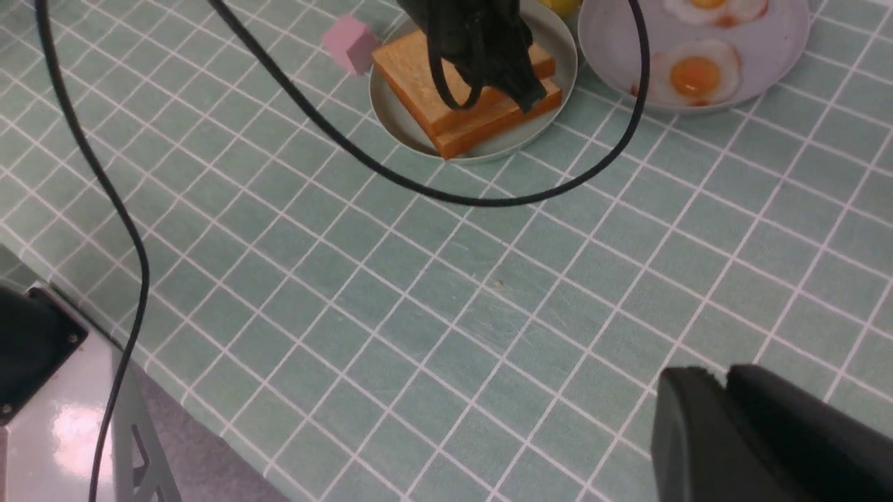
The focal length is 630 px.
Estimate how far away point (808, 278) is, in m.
0.456
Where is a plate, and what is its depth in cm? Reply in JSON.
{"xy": [553, 37], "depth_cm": 57.7}
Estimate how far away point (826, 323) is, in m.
0.441
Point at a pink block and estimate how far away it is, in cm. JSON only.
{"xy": [349, 39], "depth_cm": 58.8}
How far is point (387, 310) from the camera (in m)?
0.506
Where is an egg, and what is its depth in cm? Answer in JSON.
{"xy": [695, 70], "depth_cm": 53.3}
